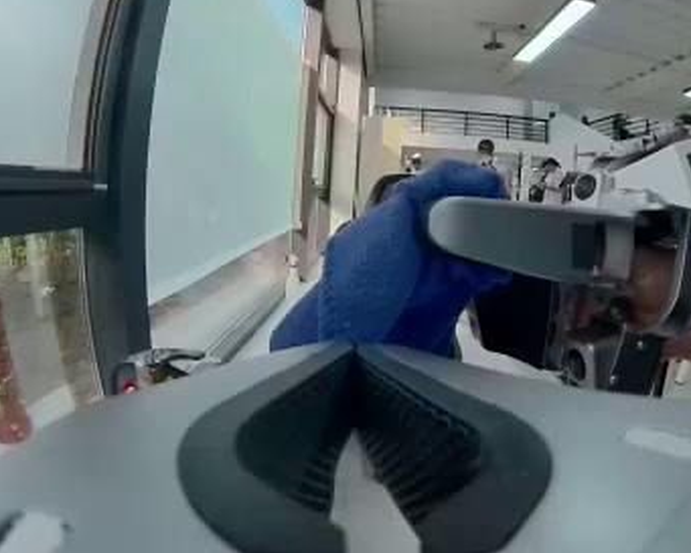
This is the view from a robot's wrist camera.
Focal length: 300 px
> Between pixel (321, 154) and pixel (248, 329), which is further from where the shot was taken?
pixel (321, 154)
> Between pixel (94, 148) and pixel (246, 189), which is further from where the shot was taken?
pixel (246, 189)
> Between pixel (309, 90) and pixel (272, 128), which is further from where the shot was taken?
pixel (309, 90)
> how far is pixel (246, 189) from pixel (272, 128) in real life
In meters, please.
It comes to 0.46 m.
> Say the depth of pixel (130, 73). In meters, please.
0.42 m or so.
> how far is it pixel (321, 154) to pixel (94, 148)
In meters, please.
Just about 2.43 m.
